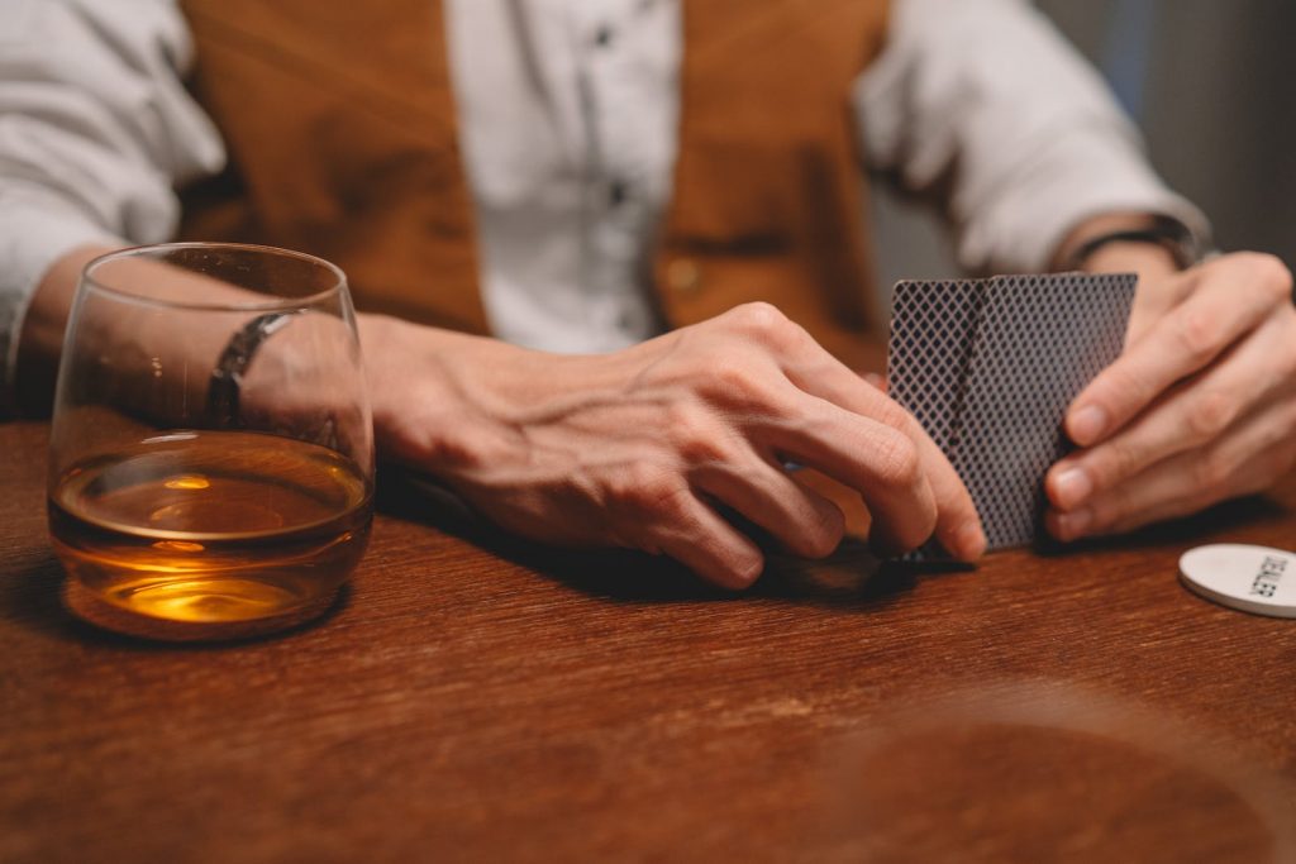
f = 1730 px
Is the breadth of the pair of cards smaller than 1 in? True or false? false
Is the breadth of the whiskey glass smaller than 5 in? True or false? true
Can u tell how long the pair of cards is 3.8 in
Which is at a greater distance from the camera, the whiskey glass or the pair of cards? the pair of cards
